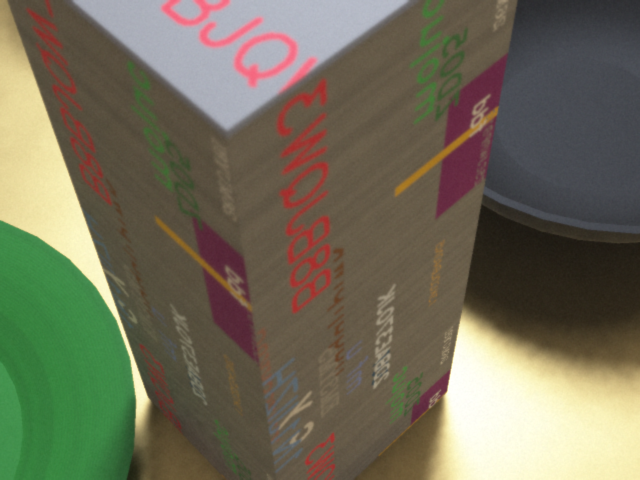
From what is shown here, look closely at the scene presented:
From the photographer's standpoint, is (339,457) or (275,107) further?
(339,457)

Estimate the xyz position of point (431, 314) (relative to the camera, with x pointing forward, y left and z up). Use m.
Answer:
(0.311, -0.033, -0.022)

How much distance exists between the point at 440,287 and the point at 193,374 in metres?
0.075

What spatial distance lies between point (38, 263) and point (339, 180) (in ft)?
0.693

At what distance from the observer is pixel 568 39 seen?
18.43 inches

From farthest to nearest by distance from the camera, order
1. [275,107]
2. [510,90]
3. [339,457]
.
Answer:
[510,90], [339,457], [275,107]

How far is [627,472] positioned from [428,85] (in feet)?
0.651

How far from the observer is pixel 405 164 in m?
0.234

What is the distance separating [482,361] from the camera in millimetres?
386

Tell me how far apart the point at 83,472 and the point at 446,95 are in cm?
19.5

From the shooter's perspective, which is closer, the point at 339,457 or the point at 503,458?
the point at 339,457

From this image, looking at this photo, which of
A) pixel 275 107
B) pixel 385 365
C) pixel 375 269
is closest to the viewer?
pixel 275 107

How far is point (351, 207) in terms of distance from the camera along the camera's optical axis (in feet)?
0.748

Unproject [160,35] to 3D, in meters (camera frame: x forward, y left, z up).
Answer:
(0.190, 0.029, 0.037)

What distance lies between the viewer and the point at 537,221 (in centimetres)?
36.5

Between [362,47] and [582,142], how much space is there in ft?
0.873

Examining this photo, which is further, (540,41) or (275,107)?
(540,41)

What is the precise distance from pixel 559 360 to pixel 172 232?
0.651ft

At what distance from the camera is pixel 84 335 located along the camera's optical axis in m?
0.379

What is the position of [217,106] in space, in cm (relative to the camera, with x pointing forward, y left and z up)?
(18.0, 1.7, 2.3)

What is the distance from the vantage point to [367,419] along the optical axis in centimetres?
33.0

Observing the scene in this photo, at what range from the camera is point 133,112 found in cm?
20.5

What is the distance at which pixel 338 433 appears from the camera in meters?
0.318
